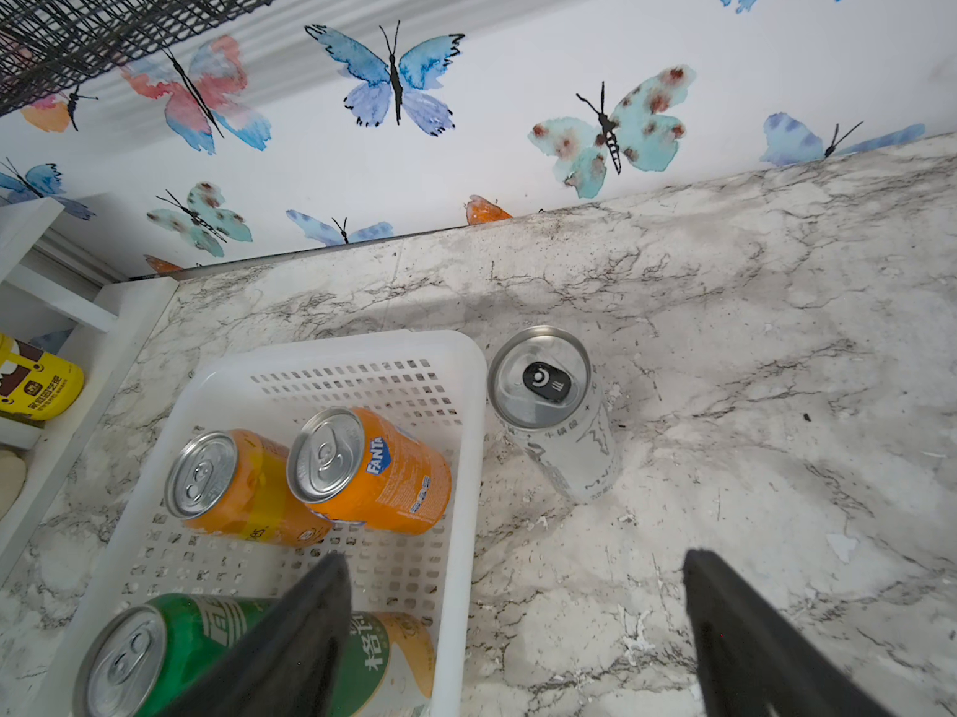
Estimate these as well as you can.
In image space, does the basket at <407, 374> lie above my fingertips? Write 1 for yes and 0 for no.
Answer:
1.
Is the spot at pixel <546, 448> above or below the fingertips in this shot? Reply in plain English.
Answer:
In the shot, the spot at pixel <546, 448> is above the fingertips.
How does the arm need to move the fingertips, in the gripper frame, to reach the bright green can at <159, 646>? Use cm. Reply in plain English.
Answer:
19.0 cm left, 14.9 cm down and 6.9 cm forward, relative to the hand.
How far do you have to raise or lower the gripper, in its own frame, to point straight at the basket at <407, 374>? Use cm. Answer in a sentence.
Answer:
The up/down move of the end effector in its own frame that lines it up with the basket at <407, 374> is 7.1 cm down.
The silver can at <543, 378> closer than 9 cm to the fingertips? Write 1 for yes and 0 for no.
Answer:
0
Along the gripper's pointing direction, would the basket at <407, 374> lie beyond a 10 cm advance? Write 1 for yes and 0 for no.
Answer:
1
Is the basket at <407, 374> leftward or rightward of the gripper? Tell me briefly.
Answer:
Left, judging by the image.
